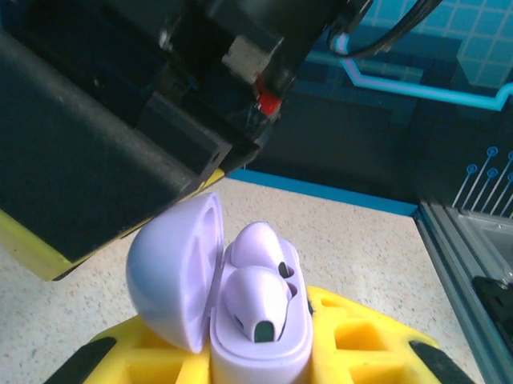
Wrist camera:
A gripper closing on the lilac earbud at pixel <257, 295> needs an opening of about 1.3 cm.
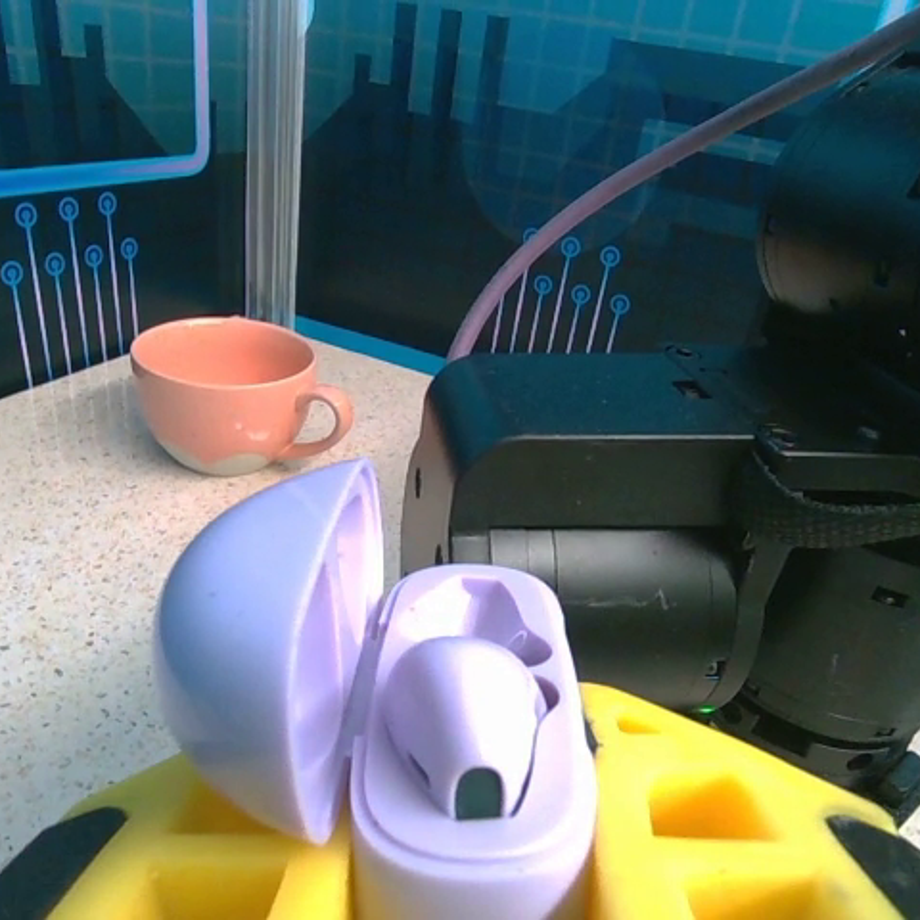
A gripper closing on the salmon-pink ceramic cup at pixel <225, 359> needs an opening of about 11.0 cm.
